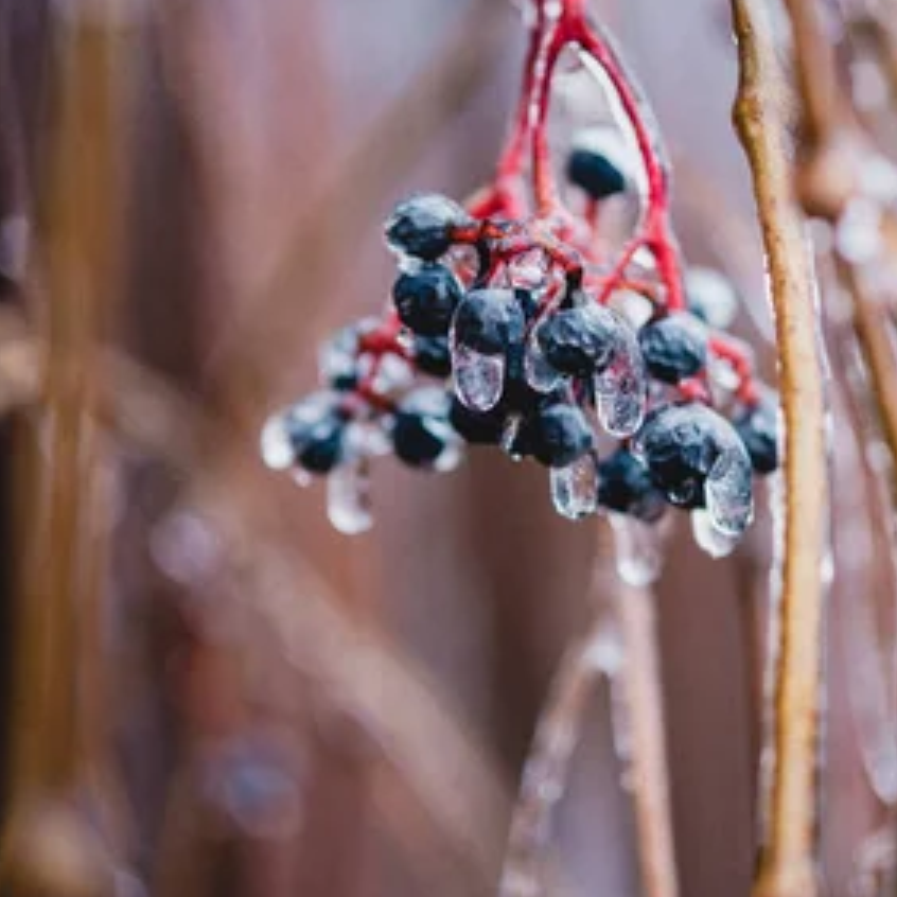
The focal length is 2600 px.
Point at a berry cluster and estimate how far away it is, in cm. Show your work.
Location: (539, 370)
Edge pixels: (329, 345), (774, 408)
Span in pixels = sqrt((774 - 329)^2 + (408 - 345)^2) = 449 px
True span ≈ 4.2 cm
Distance = focal length * true span / span in pixels = 2600 * 4.2 / 449 = 24.3 cm
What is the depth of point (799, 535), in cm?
22.0
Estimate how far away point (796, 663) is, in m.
0.220
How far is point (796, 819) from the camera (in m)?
0.221
